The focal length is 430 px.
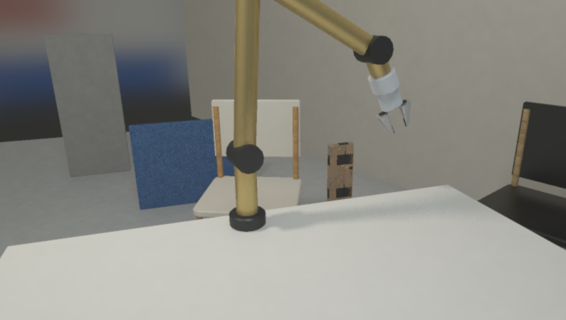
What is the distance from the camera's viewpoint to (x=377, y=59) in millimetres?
1078

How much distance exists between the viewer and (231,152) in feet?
3.397

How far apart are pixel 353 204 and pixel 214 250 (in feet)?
1.420

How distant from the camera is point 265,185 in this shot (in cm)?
202.1

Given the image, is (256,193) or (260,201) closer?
(256,193)

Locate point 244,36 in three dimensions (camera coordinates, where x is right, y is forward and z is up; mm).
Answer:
(-85, 943, 273)

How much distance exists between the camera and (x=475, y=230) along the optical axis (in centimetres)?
105.2

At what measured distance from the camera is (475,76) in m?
2.563

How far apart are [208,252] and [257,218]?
0.505ft

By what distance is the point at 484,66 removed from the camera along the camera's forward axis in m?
2.511

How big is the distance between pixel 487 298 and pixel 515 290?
0.223ft

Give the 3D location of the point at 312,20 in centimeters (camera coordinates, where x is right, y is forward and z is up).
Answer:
(6.9, 100.5, 33.0)

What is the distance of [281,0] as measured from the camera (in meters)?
0.961

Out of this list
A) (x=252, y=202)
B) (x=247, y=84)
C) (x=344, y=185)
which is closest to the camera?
(x=247, y=84)

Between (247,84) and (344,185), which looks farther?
(344,185)

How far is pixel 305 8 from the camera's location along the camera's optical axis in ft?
3.209

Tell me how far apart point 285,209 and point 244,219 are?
0.549ft

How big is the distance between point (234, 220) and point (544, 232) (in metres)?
1.179

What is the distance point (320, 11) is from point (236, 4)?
0.196 meters

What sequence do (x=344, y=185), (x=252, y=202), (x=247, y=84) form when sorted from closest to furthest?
(x=247, y=84) < (x=252, y=202) < (x=344, y=185)

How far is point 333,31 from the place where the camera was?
1.030 m

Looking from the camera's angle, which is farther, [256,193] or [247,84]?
[256,193]

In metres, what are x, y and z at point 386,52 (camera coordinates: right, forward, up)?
(0.264, 1.083, 0.274)
